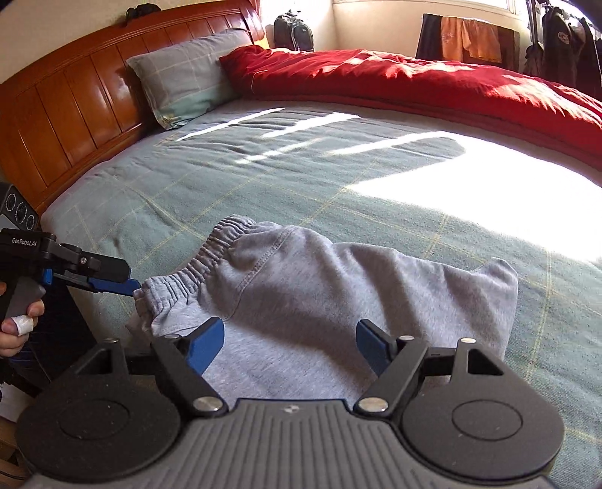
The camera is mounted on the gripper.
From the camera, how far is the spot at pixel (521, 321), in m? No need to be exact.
0.20 metres

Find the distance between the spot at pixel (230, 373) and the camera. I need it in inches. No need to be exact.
8 inches

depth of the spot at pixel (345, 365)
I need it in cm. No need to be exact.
19 centimetres

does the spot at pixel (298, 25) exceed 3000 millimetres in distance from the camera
No

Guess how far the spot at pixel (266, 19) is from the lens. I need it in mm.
1288 millimetres

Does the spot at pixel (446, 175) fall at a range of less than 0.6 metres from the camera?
Yes

